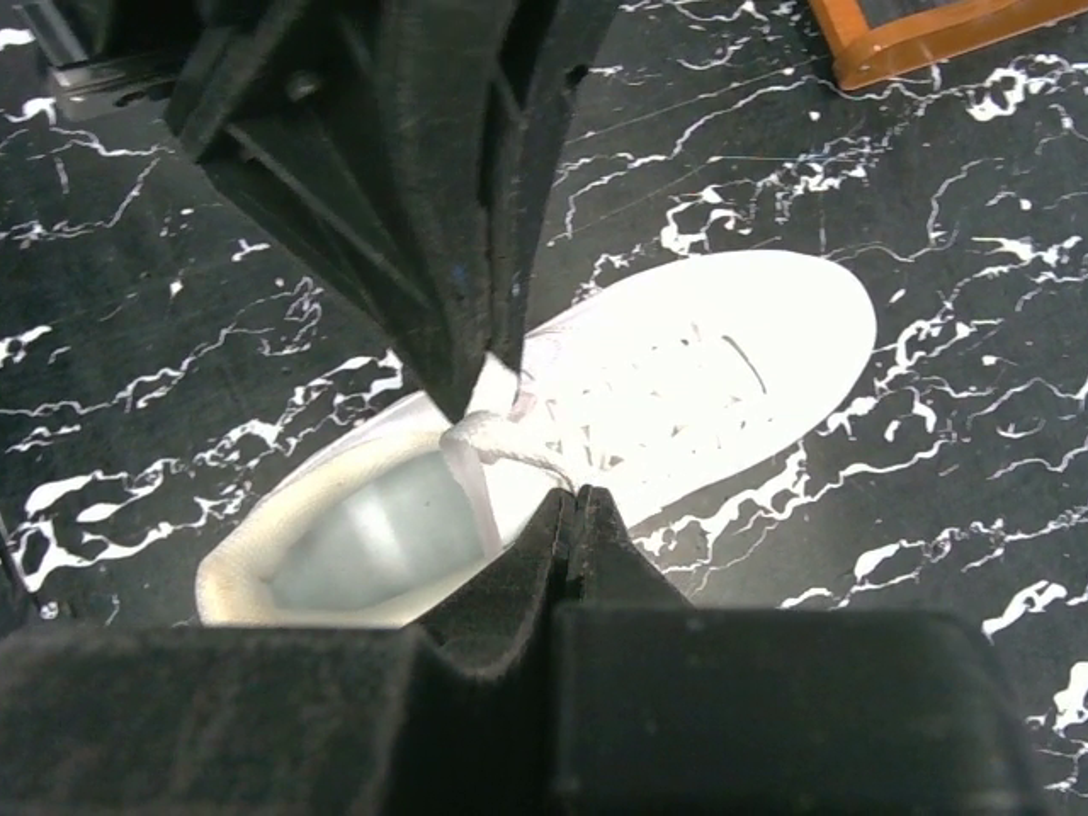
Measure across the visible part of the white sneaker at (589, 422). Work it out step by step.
Physical span ≈ 27.2 cm
Edges: (203, 618), (861, 285)
Span in the image = √((861 - 203)² + (618 - 285)²) = 737 px
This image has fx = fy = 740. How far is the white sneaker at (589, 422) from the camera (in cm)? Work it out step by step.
Distance from the camera = focal length · physical span / span in the image = 740 · 27.2 / 737 = 27.3 cm
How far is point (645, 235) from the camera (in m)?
0.356
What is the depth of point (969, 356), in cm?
37.8
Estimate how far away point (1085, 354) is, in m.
0.389
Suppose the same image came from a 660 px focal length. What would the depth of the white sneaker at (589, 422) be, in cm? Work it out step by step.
Distance from the camera = focal length · physical span / span in the image = 660 · 27.2 / 737 = 24.4 cm
